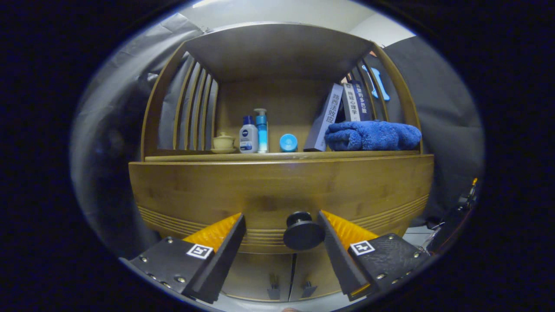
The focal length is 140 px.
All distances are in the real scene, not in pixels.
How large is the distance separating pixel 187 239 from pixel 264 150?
400 millimetres

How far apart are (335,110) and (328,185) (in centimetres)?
30.3

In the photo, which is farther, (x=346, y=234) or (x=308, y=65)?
(x=308, y=65)

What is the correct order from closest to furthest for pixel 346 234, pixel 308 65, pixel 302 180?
pixel 346 234 → pixel 302 180 → pixel 308 65

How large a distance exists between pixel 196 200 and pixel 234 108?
48.3cm

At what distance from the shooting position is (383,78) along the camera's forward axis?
612mm

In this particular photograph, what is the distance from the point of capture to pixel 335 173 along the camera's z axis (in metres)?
0.15

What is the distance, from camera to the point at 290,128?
525mm

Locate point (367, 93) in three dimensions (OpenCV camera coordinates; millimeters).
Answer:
(269, -244, 332)

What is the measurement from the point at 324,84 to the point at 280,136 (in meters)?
0.34

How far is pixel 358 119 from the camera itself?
353 millimetres

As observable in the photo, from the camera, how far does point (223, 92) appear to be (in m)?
0.51

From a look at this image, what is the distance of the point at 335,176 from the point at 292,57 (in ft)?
1.52

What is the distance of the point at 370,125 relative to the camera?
0.604 feet

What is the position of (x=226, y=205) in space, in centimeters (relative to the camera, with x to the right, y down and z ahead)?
(-6.4, 5.8, 14.9)

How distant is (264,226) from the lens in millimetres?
151

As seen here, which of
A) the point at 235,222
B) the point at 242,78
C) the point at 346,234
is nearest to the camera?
the point at 346,234

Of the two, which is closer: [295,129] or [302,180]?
[302,180]

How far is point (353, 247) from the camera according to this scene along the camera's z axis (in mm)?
69

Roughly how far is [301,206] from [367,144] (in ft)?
0.46

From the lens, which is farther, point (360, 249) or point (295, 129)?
point (295, 129)

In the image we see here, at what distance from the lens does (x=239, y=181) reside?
5.84 inches

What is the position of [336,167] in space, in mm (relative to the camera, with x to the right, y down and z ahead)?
(63, 7, 153)
